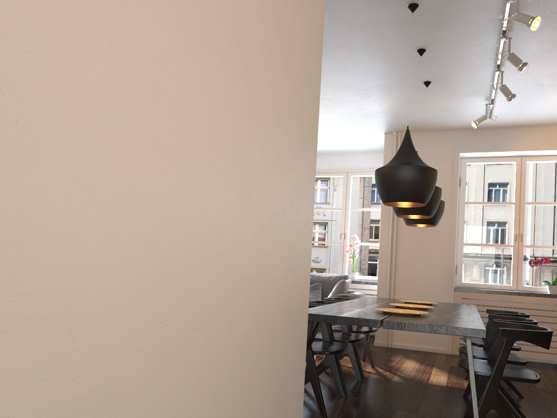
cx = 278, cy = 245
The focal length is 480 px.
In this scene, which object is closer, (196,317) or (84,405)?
(84,405)

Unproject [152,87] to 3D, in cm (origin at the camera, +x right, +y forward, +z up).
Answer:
(-16, 63, 21)

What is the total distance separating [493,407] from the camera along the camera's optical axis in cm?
271

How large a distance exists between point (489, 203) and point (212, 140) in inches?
236

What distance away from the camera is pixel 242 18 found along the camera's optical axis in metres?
0.87

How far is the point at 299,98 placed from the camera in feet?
3.85

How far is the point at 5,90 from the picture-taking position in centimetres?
43

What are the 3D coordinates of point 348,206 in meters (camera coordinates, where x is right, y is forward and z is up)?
(1.09, 7.44, 0.61)

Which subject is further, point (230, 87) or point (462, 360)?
point (462, 360)

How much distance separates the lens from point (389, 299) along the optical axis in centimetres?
489

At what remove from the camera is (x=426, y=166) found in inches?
121

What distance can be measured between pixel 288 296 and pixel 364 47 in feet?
11.1

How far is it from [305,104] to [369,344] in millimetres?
5488

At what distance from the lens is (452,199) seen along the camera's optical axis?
19.7 feet

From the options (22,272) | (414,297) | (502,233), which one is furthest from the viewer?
(502,233)

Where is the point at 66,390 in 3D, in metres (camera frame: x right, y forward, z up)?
(-0.22, 0.51, -0.15)

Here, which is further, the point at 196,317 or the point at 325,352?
the point at 325,352

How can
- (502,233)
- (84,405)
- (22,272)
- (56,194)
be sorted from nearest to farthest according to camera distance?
(22,272) → (56,194) → (84,405) → (502,233)

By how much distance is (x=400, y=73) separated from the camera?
4.45 meters

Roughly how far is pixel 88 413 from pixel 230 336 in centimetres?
35

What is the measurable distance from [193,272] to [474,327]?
222cm

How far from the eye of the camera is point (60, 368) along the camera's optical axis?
1.64 ft

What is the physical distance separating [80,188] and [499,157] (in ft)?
21.0
